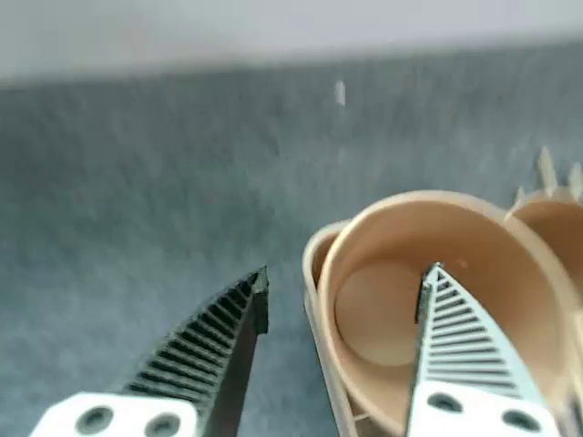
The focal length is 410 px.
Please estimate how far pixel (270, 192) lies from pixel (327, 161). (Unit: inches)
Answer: Estimated: 2.5 inches.
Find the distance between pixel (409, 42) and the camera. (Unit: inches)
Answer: Approximately 15.5 inches.
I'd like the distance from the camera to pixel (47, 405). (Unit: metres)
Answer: Roughly 0.303 metres from the viewpoint.
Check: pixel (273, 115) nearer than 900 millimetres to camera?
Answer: Yes
